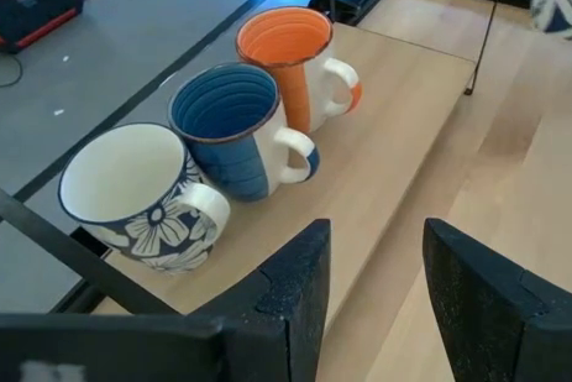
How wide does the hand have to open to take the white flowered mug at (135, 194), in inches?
3.1 inches

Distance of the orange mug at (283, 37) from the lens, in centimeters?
38.2 centimeters

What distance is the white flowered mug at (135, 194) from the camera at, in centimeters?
27.7 centimeters

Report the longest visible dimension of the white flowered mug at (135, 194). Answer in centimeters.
11.5 centimeters

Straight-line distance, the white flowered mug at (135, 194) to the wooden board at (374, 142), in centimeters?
22.4 centimeters

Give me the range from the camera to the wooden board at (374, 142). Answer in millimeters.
406 millimeters

